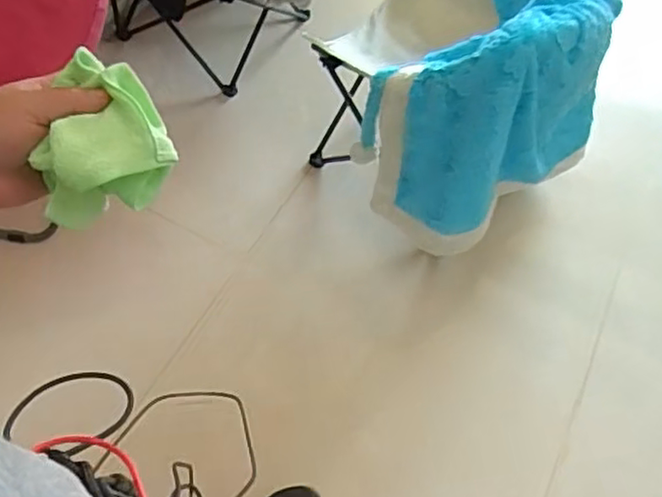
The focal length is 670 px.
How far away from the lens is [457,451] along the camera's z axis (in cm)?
244.6

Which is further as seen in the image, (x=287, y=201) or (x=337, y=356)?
(x=337, y=356)

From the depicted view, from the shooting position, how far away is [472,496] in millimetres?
2409

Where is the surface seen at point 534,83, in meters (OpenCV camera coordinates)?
(0.356, -0.291, 1.177)

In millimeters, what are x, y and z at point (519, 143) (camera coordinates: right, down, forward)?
(376, -212, 1355)

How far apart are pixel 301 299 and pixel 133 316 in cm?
47.0

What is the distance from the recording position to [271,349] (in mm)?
1915

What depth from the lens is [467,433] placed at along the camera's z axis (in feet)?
8.034

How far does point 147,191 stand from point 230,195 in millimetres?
1279

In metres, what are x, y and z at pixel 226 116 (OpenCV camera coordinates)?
(-0.288, -0.362, 1.803)

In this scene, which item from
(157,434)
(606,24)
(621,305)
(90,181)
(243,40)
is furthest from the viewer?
(621,305)

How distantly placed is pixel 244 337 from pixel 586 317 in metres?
1.244

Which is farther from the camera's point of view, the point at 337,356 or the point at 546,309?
the point at 546,309

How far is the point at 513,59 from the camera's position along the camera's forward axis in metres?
1.135

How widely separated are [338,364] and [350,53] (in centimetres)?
89.3

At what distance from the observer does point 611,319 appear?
7.599 feet

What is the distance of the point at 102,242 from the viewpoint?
1.704 meters

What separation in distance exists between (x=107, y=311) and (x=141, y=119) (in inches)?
59.49

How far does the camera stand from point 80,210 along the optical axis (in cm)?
43.7

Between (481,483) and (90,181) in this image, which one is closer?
(90,181)

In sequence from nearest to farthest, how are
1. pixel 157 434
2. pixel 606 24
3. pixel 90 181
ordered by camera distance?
pixel 90 181, pixel 157 434, pixel 606 24

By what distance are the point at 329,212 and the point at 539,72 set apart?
0.705 m

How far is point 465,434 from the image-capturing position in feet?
8.057
